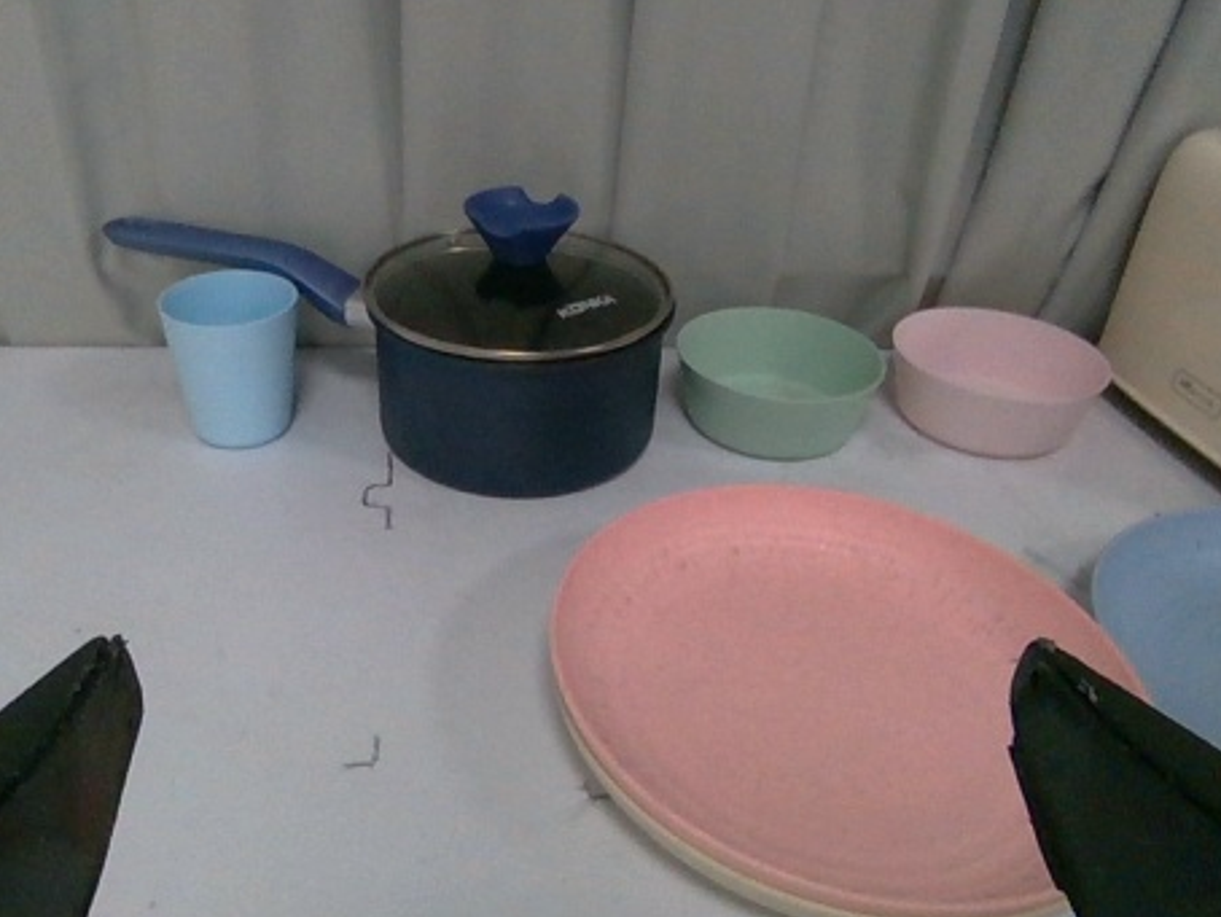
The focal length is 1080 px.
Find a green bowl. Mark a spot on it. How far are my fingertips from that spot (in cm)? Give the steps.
Where the fingertips would meet: at (548, 649), depth: about 10.2 cm
Green bowl: at (767, 353), depth: about 67.6 cm
Ahead = object depth - fingertip depth = 67.6 - 10.2 = 57.4 cm
Right of the fingertips: about 18.8 cm
Down from the fingertips: about -6.5 cm
Distance = sqrt(ahead^2 + right^2 + down^2) = sqrt(57.4^2 + 18.8^2 + (-6.5)^2) = 60.7 cm
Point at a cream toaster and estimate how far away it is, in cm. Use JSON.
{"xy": [1211, 324], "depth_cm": 59.0}
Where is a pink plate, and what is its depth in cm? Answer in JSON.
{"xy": [786, 660], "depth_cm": 45.7}
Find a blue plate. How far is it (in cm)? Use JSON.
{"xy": [1203, 595], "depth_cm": 50.4}
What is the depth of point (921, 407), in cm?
62.8
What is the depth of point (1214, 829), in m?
0.076
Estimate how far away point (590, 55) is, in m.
0.594
